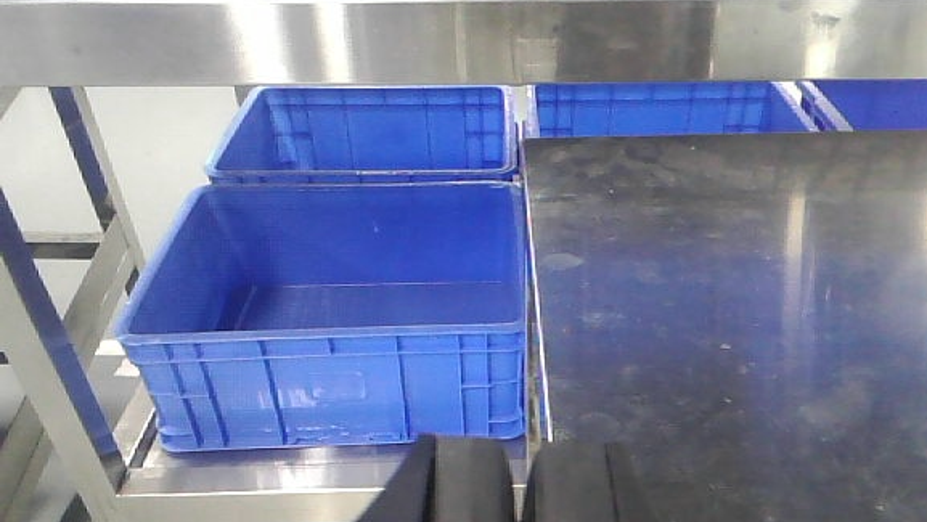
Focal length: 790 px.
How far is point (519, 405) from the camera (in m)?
0.885
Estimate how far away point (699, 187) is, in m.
0.542
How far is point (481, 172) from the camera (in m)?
1.069
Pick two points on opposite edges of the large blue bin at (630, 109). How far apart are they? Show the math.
Actual size ≈ 35.4 cm
Edge pixels: (535, 111), (797, 106)
Size in the image = √((797 − 535)² + (111 − 106)²) = 262 px
